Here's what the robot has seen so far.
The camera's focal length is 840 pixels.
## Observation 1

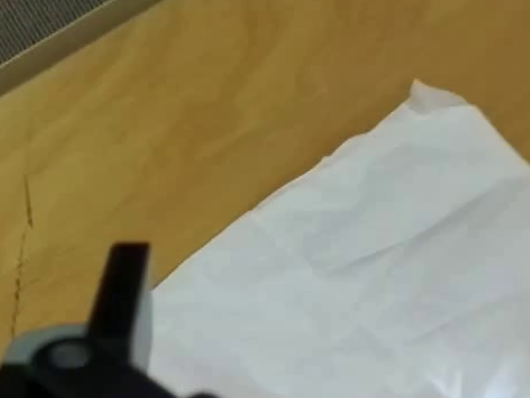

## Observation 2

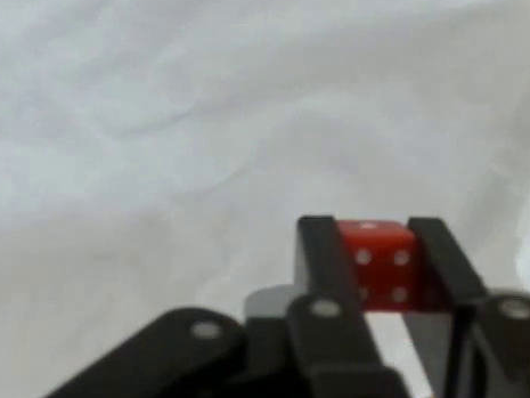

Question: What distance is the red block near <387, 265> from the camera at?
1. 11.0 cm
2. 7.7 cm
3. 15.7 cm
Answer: 3

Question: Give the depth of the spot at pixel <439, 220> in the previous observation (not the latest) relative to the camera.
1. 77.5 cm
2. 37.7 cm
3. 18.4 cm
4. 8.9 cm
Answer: 2

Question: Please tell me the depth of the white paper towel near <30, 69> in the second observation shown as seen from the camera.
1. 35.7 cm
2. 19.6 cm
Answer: 2

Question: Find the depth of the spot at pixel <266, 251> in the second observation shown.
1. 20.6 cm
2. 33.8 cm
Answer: 1

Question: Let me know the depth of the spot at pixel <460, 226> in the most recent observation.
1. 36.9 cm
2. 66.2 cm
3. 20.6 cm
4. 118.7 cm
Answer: 3

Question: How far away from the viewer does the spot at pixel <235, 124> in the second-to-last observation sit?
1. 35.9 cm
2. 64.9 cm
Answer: 1

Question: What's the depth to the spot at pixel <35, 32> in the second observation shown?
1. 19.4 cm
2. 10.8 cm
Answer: 1

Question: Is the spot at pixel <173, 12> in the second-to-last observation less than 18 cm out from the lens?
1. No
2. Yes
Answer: 1

